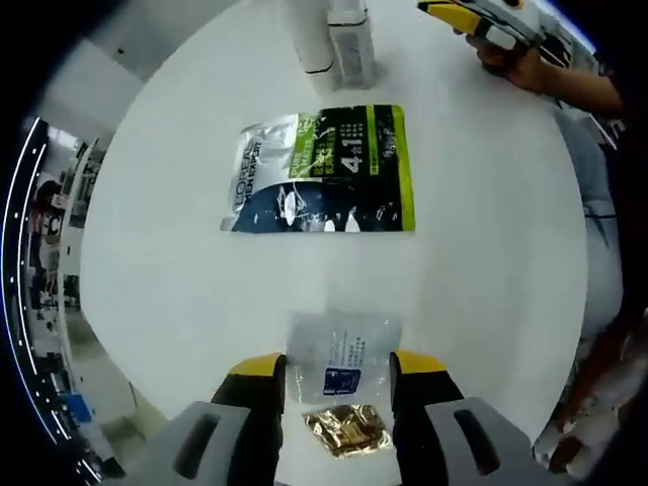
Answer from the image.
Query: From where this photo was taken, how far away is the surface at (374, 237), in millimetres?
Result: 146
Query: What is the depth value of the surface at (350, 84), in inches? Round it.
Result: 6
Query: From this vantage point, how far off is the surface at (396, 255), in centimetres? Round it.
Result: 14
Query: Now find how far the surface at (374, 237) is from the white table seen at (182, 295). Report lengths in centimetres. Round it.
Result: 19
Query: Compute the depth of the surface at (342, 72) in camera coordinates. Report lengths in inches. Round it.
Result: 6
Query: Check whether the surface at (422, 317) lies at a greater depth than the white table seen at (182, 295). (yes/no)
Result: no
